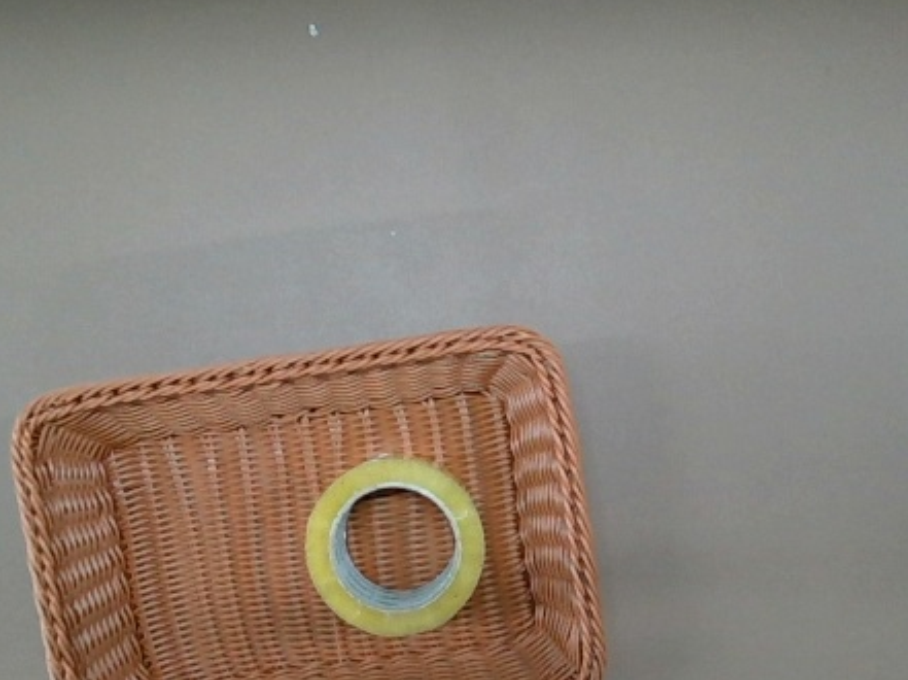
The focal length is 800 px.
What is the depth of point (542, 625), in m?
0.535
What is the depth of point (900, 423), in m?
0.543
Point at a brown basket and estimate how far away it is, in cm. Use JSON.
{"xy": [169, 489], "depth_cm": 53.9}
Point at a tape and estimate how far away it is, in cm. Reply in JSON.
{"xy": [381, 608], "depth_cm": 49.6}
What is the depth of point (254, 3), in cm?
52.2
